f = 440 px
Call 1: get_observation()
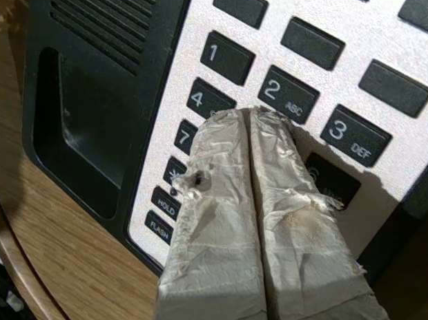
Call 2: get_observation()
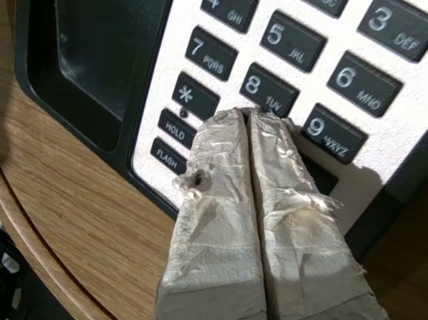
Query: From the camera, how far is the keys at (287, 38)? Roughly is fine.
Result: 4 in from the camera.
